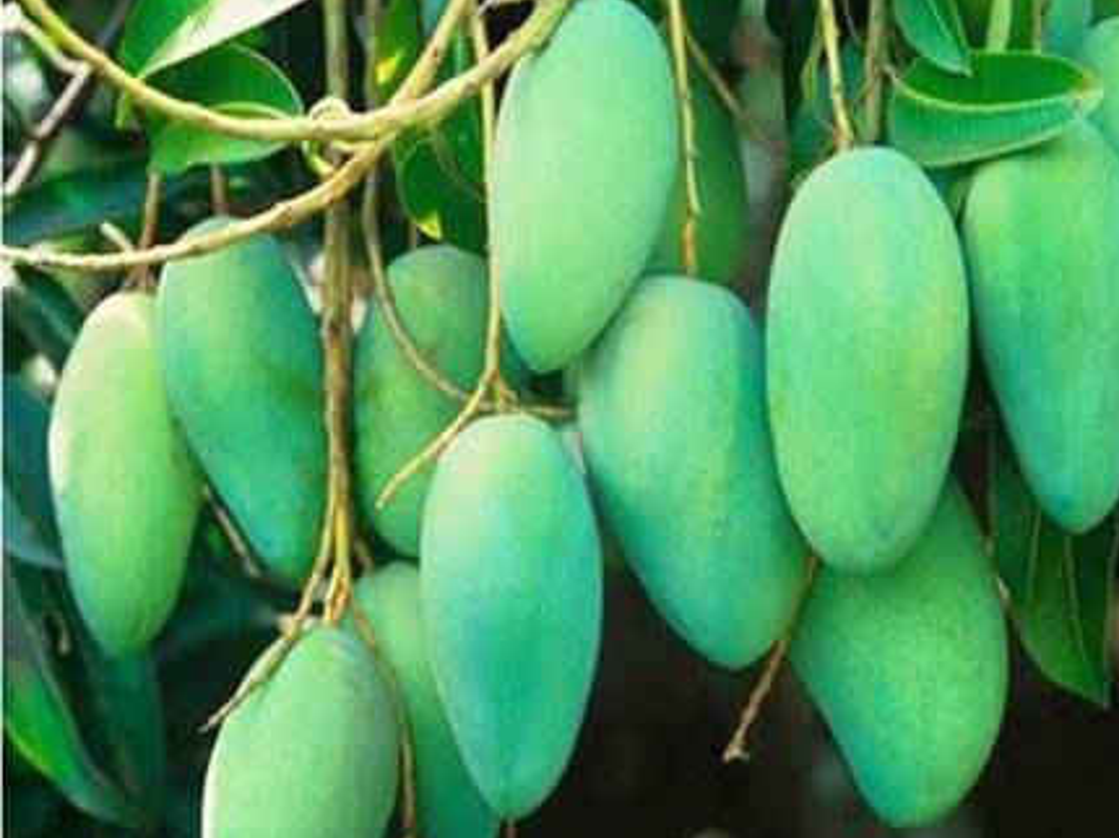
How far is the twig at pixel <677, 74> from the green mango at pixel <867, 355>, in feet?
0.4
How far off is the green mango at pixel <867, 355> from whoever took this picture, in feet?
5.3
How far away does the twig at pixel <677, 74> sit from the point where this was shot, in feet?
5.6
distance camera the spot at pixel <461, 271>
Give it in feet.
5.7
